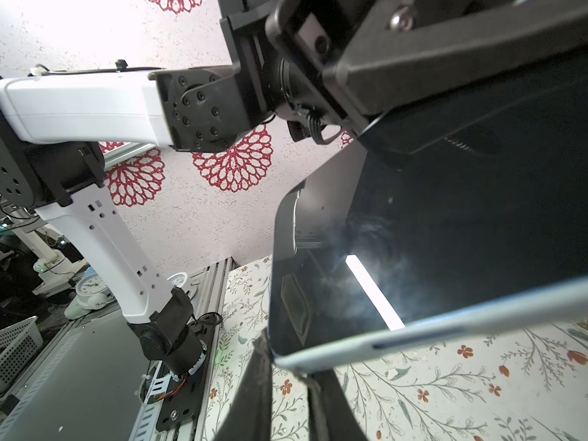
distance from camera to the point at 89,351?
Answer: Along the camera's viewing axis, the point at 89,351 is 63.4 centimeters out.
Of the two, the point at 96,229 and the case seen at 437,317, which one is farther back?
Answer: Comparing how far the point at 96,229 and the case seen at 437,317 are from the camera, the farther is the point at 96,229.
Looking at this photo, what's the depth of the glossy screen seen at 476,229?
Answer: In this image, the depth of the glossy screen seen at 476,229 is roughly 5.6 centimeters.
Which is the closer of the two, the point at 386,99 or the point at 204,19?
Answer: Between the point at 386,99 and the point at 204,19, the one more in the foreground is the point at 386,99.
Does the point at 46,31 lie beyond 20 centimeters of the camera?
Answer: Yes
